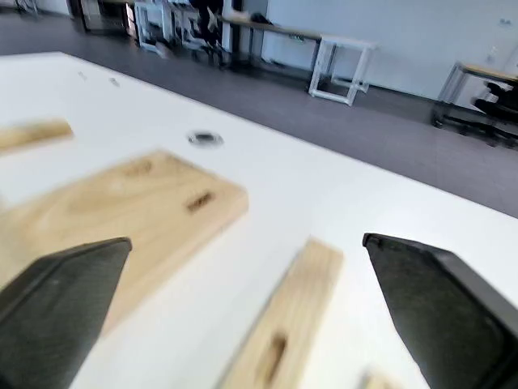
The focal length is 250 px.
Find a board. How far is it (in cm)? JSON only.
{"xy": [312, 267], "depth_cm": 19.1}
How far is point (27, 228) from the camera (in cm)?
19.3
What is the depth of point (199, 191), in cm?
24.6
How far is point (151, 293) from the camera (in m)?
0.183
